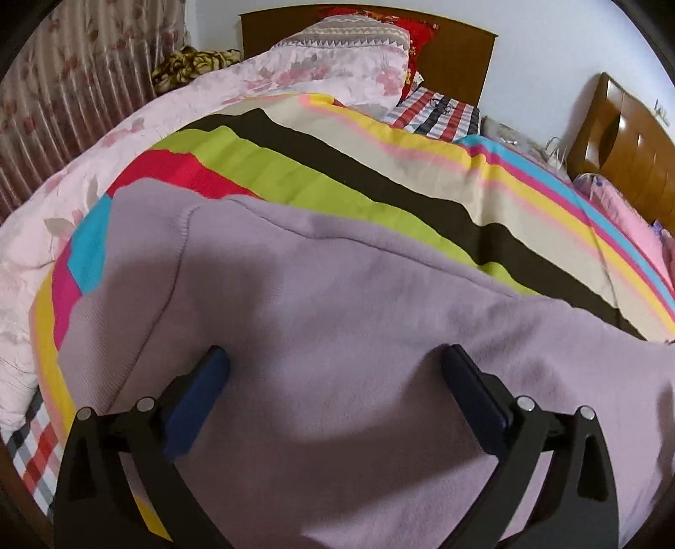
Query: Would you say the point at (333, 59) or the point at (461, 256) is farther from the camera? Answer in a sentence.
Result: Comparing the point at (333, 59) with the point at (461, 256), the object at greater depth is the point at (333, 59).
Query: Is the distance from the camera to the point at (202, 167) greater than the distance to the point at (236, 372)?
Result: yes
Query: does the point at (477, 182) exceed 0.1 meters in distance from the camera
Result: yes
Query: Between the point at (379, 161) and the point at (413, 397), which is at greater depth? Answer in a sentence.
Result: In terms of distance to the camera, between the point at (379, 161) and the point at (413, 397) the larger belongs to the point at (379, 161).
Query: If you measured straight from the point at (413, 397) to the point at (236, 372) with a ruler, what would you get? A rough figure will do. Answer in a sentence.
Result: The point at (413, 397) and the point at (236, 372) are 0.07 meters apart.
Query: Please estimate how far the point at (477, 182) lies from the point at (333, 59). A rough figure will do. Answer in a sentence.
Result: The estimated distance from the point at (333, 59) to the point at (477, 182) is 0.90 meters.
